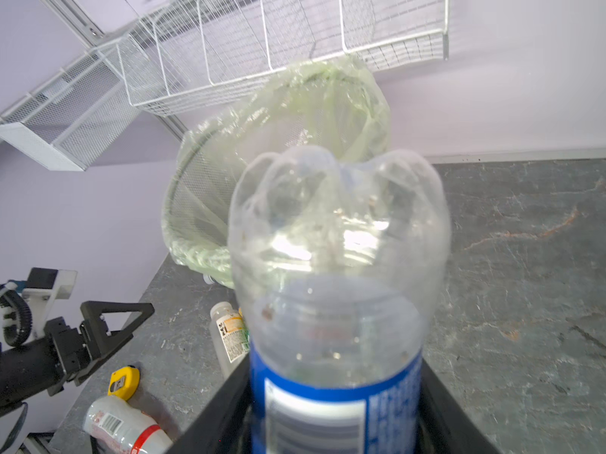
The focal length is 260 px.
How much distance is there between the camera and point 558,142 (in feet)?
1.374

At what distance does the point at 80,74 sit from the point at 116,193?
252 millimetres

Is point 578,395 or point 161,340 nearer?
point 578,395

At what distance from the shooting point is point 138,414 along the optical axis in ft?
1.611

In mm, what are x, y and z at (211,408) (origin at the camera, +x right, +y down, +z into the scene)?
(-23, 44, 71)

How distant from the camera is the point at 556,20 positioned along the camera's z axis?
1.017 ft

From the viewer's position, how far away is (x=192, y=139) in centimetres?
35.0

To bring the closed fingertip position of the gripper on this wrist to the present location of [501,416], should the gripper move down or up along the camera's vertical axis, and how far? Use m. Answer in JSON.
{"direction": "down", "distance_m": 0.167}

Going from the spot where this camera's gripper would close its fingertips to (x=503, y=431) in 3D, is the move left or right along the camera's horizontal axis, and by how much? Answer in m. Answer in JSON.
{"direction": "right", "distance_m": 0.227}

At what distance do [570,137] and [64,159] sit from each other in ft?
3.012

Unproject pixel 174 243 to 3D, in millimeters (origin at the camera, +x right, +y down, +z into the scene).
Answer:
(-121, 14, 260)

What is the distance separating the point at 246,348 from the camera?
0.447 m

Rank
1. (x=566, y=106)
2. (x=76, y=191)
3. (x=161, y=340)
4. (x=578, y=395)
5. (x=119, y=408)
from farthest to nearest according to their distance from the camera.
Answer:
1. (x=76, y=191)
2. (x=161, y=340)
3. (x=119, y=408)
4. (x=566, y=106)
5. (x=578, y=395)

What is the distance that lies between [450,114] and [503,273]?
0.293 metres

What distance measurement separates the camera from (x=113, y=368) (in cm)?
62.6

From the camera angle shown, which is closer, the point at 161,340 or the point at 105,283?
the point at 161,340

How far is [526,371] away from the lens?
297 mm

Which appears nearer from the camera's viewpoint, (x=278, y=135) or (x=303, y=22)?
(x=278, y=135)

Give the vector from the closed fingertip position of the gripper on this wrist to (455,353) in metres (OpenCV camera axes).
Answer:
(0.205, 0.119, 0.245)

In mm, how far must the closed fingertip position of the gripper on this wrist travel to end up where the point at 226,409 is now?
38

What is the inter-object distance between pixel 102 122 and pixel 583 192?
2.842 feet

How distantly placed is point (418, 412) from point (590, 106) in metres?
0.580

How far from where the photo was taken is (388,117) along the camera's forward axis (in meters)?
0.224

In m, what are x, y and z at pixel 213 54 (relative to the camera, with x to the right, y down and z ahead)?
(-0.187, -0.346, 0.558)

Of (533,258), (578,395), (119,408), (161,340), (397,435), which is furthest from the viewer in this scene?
(161,340)

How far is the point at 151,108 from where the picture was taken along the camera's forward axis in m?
0.538

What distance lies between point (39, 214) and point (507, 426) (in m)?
0.884
